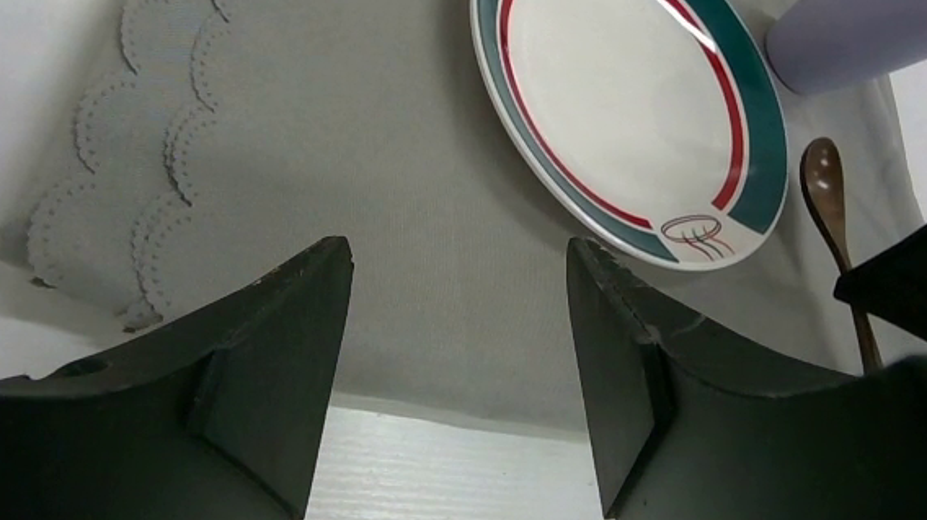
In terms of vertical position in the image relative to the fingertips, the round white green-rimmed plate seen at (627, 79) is further up.
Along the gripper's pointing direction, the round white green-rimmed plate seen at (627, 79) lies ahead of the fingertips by 166 mm.
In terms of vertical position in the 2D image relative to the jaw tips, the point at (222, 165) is further up.
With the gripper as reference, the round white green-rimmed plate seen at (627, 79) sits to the right.
